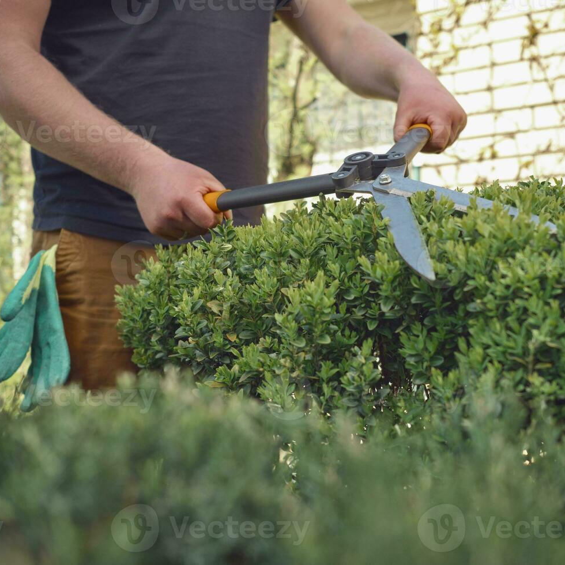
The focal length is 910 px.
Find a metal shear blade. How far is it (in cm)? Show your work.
Pixel: (405, 218)
Opposite edges: (336, 191), (555, 231)
Size in pixels = √((555 - 336)² + (231 - 191)²) = 223 px
Actual size ≈ 28.9 cm
Distance = focal length · actual size / size in pixels = 910 · 28.9 / 223 = 117.9 cm
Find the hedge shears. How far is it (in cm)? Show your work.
Pixel: (375, 185)
Opposite edges: (204, 195), (555, 228)
Size in pixels = √((555 - 204)² + (228 - 195)²) = 353 px
Actual size ≈ 49.2 cm
Distance = focal length · actual size / size in pixels = 910 · 49.2 / 353 = 126.8 cm
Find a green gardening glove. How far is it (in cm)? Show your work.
Pixel: (32, 332)
Opposite edges: (25, 410), (39, 252)
Size in pixels = √((39 - 25)² + (410 - 252)²) = 159 px
Actual size ≈ 25.2 cm
Distance = focal length · actual size / size in pixels = 910 · 25.2 / 159 = 144.2 cm
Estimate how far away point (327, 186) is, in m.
1.271
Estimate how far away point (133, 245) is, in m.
1.585
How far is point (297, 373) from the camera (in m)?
1.151
